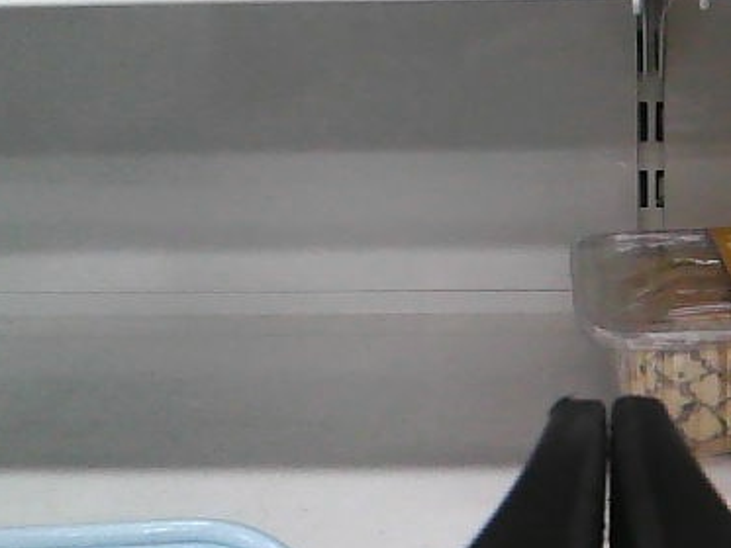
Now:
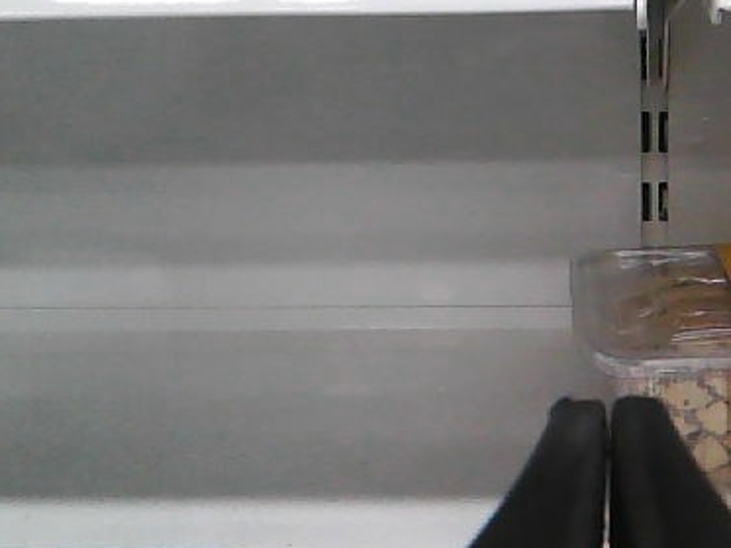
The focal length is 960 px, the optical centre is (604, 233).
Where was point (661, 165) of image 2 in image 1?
[657, 153]
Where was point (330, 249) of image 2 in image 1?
[338, 235]
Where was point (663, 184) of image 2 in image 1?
[659, 172]
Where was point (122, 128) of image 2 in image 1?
[138, 118]
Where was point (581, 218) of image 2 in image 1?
[580, 204]
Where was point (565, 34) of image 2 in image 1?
[565, 26]
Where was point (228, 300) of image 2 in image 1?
[239, 284]
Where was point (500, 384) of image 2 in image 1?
[503, 363]
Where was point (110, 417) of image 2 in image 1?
[128, 395]
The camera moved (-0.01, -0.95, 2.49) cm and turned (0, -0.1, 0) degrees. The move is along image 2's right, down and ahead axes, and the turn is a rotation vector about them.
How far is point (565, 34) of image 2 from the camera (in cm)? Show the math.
Match in image 1: (565, 26)
Lens distortion: small
Corrected for the turn = (565, 26) rotated by (0, 0.1, 0) degrees = (567, 26)
Shift in y = 26 - 34 = -8 px, too small to triangulate
Depth: about 61.9 cm
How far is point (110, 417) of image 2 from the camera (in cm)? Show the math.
Match in image 1: (128, 395)
Lens distortion: small
Corrected for the turn = (128, 395) rotated by (0, 0.1, 0) degrees = (130, 395)
Shift in y = 395 - 417 = -22 px
Pixels from centre = 395 - 233 = 162 px
Depth = (focal length * move down - pixels from centre * move ahead) / shift = (960 * (-0.95) - 162 * 2.49) / (-22) = (-912 - 403.38) / (-22) = -1315.38 / (-22) = 59.8 cm
